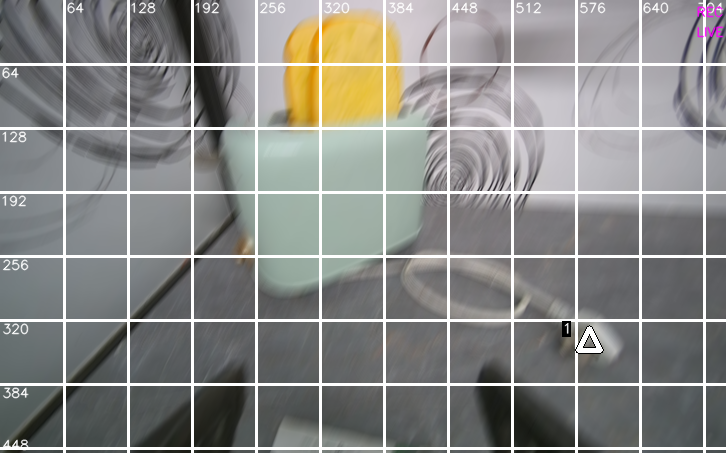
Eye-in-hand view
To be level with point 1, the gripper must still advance 4 in.
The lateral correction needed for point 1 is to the right.
